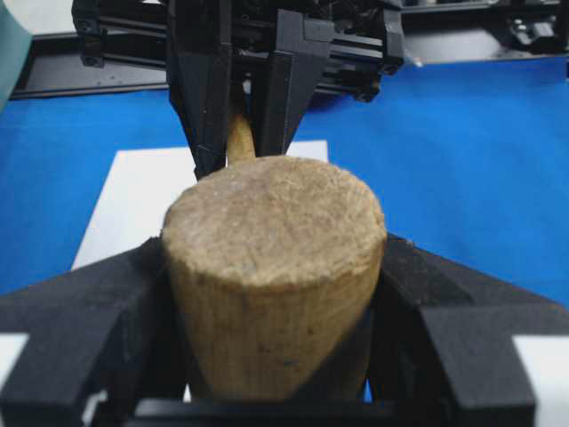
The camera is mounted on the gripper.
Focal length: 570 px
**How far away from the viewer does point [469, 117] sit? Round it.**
60 cm or so.

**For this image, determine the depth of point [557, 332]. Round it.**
About 9 cm.

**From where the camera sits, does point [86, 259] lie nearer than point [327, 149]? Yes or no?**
Yes

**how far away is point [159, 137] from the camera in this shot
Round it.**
About 61 cm from the camera.

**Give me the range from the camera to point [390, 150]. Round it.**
About 56 cm from the camera.

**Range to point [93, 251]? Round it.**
I'd say 48 cm.

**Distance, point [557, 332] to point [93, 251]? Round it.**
Just about 44 cm.

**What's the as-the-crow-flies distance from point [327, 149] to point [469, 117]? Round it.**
roughly 16 cm

